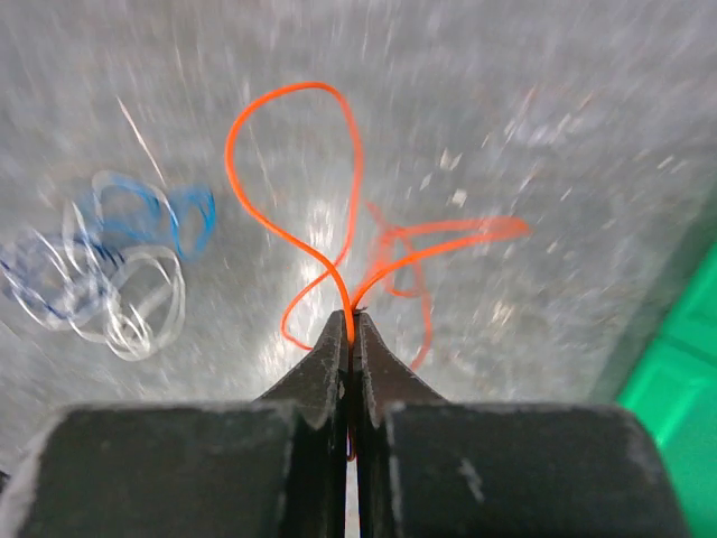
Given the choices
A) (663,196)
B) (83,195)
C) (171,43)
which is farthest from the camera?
(83,195)

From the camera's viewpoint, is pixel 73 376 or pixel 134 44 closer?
pixel 134 44

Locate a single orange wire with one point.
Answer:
(336, 213)

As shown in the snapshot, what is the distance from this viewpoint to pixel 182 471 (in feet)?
0.102

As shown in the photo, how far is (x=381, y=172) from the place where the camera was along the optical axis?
0.285 metres

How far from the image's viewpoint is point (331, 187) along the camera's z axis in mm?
293

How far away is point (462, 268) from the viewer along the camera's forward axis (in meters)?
0.280

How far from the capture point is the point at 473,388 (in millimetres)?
285

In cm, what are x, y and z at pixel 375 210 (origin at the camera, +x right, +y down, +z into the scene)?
(1.3, -3.9, 28.8)

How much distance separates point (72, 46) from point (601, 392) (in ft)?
1.451

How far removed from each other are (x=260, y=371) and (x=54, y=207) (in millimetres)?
210

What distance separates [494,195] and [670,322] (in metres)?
0.117

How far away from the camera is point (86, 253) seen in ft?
1.113

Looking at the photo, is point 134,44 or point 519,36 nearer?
point 519,36

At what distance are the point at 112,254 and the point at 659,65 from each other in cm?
38.4

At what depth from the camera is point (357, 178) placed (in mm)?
289

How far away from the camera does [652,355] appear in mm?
232

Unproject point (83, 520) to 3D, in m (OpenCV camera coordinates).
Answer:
(-0.018, 0.017, 0.029)
